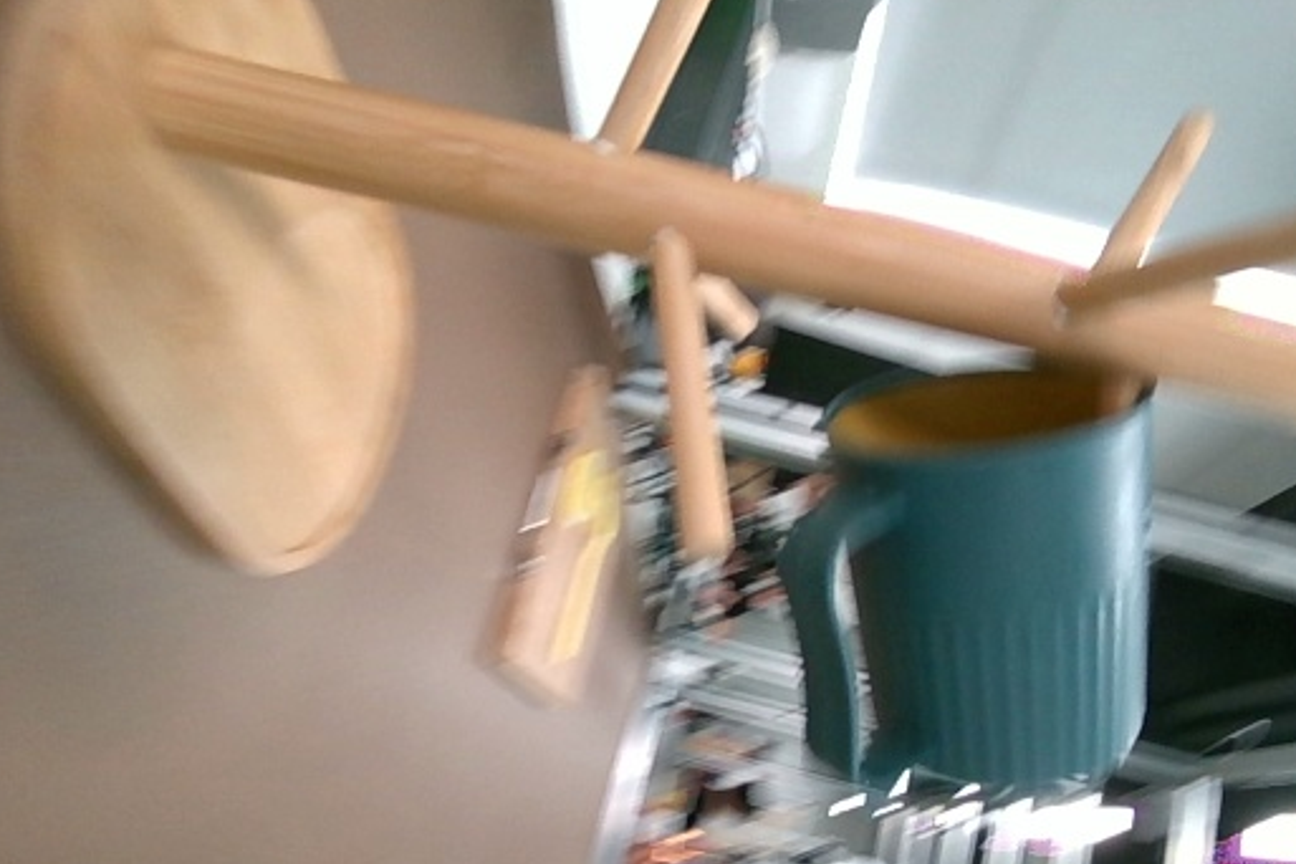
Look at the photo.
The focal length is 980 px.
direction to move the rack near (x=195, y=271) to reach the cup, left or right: right
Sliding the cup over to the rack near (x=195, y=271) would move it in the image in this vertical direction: up.
